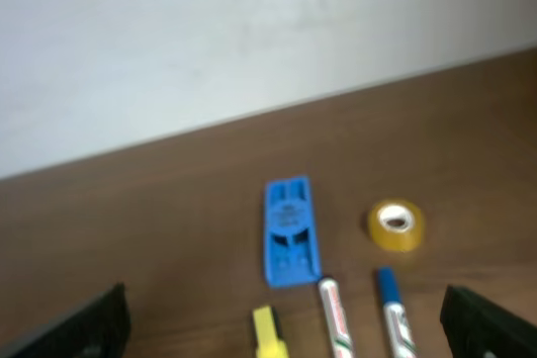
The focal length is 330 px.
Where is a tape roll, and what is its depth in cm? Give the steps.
Pixel: (395, 220)
Edge pixels: (368, 225), (424, 225)
Size in pixels = 424 - 368 = 56 px
True size ≈ 5.5 cm
Distance = focal length × true size / size in pixels = 330 × 5.5 / 56 = 32.4 cm
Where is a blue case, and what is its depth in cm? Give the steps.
Pixel: (292, 258)
Edge pixels: (264, 235), (315, 228)
Size in pixels = √((315 - 264)² + (235 - 228)²) = 51 px
True size ≈ 5.4 cm
Distance = focal length × true size / size in pixels = 330 × 5.4 / 51 = 34.9 cm
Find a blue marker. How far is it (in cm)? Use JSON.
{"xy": [403, 344], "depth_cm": 24.8}
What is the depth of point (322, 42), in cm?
56.2
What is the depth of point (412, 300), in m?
0.288
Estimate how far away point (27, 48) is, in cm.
50.5
